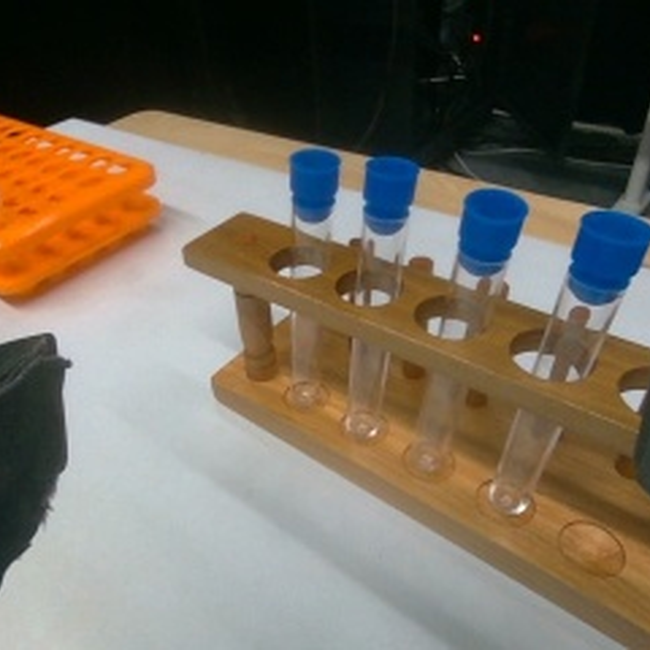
- Moving the orange rack located at x=79, y=204 horizontally to reach the wooden rack located at x=599, y=551: right or left?
- right
- Horizontally in the photo, is the path from the bright blue plastic cap located at x=494, y=212 to the wooden rack located at x=599, y=551 to the right or to the left?
- right
- hey, quick one: if someone slid the orange rack located at x=79, y=204 over to the bright blue plastic cap located at x=494, y=212, would it be getting closer to the camera or farther from it?
- closer
- In this photo, which way must the wooden rack located at x=599, y=551 travel vertically to reach the orange rack located at x=79, y=204: up or down?
- up
- Is the bright blue plastic cap located at x=494, y=212 narrow enough to fit between gripper fingers that open to 0.03 m?
- yes
- With the orange rack located at x=79, y=204 as the destination, does the wooden rack located at x=599, y=551 travel closer to the camera or farther from the camera?
- farther
